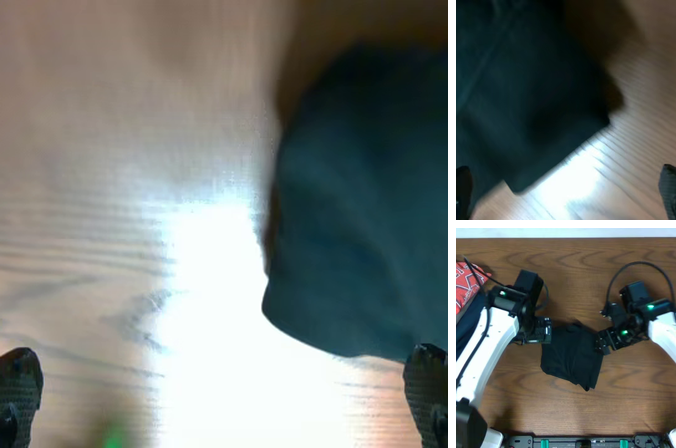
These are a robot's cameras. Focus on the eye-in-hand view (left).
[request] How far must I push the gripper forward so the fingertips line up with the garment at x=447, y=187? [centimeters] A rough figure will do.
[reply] Still 10 cm.
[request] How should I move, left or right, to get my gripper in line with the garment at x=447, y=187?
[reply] That's right.
